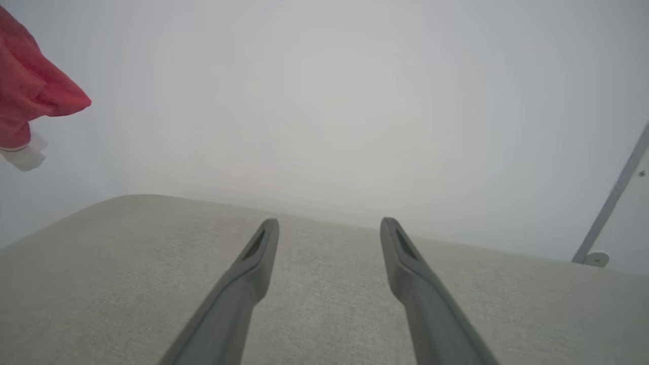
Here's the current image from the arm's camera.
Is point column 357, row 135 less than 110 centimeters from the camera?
yes
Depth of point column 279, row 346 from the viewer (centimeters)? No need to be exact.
Looks like 23 centimeters.
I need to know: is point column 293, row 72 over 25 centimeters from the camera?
yes
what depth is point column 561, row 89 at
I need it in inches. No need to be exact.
Looks like 15 inches.
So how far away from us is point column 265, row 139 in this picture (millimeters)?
572 millimeters from the camera.
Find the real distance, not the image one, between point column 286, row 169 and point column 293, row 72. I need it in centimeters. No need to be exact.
The distance is about 21 centimeters.
